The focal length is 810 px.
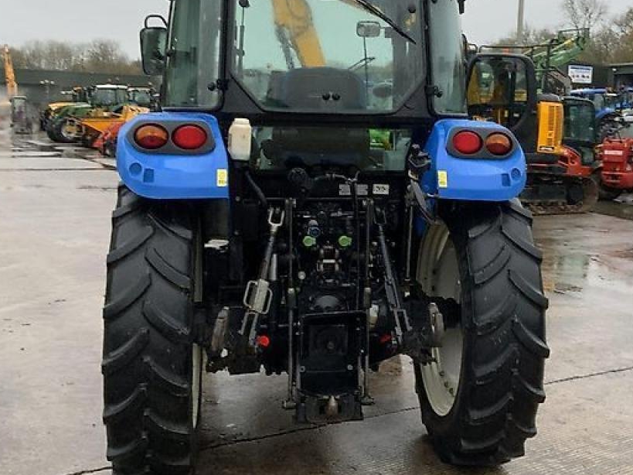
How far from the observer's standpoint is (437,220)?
399 cm

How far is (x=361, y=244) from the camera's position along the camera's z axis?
381cm

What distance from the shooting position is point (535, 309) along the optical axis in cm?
359

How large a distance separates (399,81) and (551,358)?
2.73 m

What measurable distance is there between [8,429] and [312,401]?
1872 mm

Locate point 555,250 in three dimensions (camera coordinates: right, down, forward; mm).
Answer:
(3112, 171, 10409)

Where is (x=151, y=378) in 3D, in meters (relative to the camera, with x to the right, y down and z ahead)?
(-0.67, 0.57, 3.41)

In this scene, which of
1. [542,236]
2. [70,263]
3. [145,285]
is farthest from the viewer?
[542,236]

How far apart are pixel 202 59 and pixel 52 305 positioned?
4082 millimetres

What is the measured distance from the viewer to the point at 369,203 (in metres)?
3.80

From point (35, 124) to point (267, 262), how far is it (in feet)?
185

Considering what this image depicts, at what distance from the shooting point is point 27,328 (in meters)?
6.51

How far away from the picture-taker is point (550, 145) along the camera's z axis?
1368cm

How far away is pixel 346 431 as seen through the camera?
4433mm

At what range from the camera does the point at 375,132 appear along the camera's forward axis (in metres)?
4.01

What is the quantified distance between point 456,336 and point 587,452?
923 millimetres

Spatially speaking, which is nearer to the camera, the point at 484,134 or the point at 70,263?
the point at 484,134

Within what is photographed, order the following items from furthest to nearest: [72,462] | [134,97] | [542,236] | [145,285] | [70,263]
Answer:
[134,97], [542,236], [70,263], [72,462], [145,285]

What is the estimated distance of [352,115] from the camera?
12.7ft

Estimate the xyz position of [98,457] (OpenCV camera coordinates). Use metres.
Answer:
(-1.06, 1.07, 4.16)

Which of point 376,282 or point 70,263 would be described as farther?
point 70,263

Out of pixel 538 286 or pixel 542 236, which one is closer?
pixel 538 286

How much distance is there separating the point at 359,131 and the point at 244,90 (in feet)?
1.92
